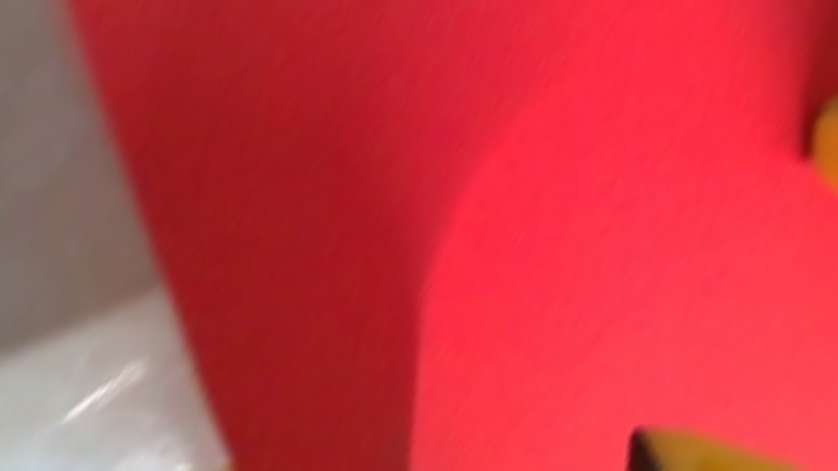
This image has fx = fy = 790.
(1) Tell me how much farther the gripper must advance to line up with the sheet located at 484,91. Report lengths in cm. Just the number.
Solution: 5.9
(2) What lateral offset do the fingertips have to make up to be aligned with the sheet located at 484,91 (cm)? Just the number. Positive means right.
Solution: -0.6
